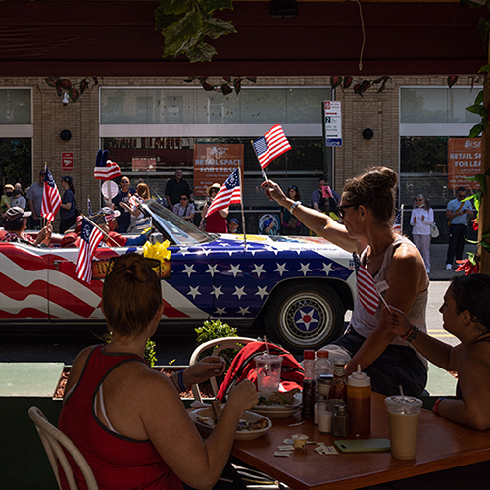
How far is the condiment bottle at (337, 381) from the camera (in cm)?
291.2
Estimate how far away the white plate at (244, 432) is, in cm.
288.5
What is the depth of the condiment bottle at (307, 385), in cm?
299.2
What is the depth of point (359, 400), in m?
2.779
